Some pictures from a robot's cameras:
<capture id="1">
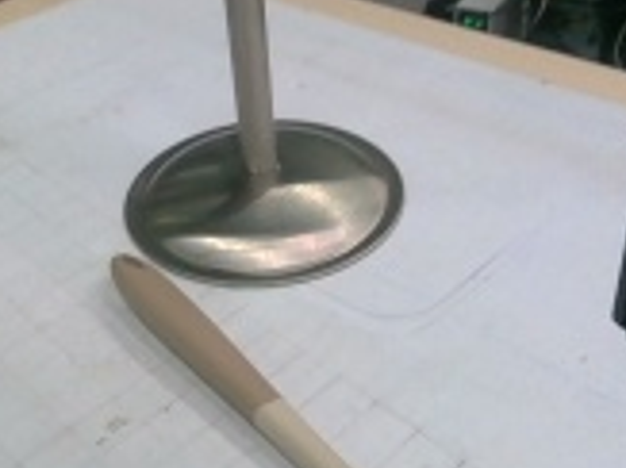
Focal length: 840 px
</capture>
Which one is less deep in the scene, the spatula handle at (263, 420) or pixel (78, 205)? spatula handle at (263, 420)
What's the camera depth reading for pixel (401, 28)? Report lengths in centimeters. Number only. 61.2
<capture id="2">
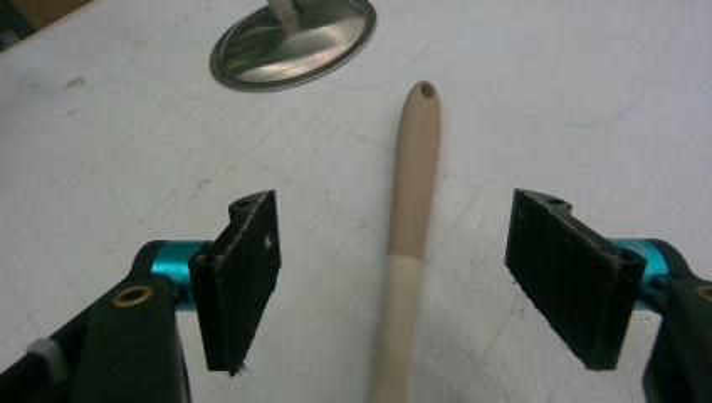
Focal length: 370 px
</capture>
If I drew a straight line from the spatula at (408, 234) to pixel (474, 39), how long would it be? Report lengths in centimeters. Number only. 16.7
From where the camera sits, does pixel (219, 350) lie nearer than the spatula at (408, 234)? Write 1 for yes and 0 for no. 1
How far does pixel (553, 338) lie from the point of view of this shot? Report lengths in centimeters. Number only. 13.7
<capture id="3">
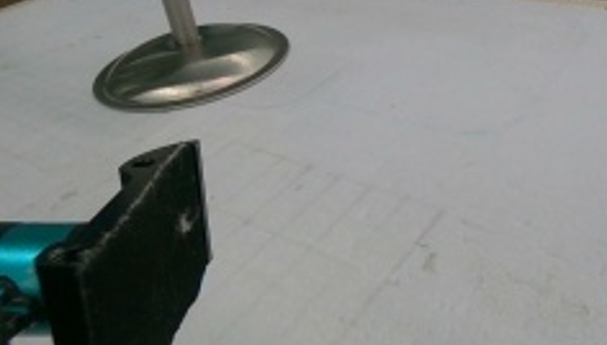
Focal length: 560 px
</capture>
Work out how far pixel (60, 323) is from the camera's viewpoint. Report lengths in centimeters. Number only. 6.8
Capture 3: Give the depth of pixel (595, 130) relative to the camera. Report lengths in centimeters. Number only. 27.3
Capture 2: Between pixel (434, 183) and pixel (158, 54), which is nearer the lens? pixel (434, 183)
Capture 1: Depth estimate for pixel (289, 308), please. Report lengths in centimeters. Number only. 38.4
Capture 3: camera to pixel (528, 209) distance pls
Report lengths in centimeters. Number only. 23.6
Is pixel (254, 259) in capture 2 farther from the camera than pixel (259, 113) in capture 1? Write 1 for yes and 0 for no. 0
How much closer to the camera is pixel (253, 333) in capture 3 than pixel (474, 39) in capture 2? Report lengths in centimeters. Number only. 4.5
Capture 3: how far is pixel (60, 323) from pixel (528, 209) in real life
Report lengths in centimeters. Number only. 21.0
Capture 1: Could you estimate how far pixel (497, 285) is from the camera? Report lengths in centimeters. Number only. 39.2
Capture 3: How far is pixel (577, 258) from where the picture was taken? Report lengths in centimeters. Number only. 20.9
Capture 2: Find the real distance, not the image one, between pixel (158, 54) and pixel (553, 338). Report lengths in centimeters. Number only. 39.0
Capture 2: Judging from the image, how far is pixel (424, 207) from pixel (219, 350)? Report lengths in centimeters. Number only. 12.7
